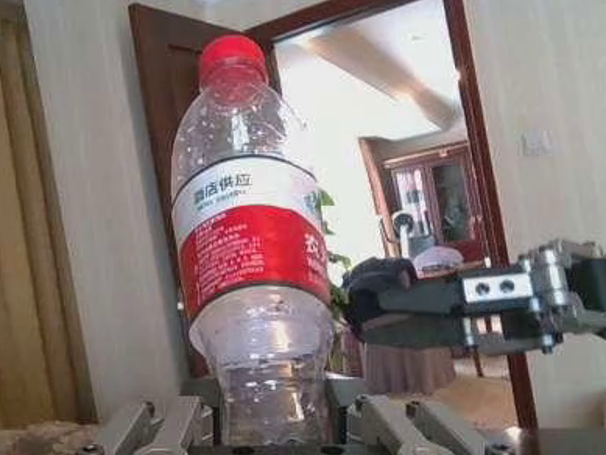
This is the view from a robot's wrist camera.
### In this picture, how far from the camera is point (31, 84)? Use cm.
I'd say 281.8 centimetres.

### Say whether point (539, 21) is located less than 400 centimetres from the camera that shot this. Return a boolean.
True

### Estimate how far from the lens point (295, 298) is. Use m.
The depth is 0.190 metres.

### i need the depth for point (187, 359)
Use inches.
Point (187, 359) sits about 83.2 inches away.

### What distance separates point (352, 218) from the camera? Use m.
Maybe 2.854 metres.

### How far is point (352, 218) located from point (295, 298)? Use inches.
My estimate is 105.3 inches.

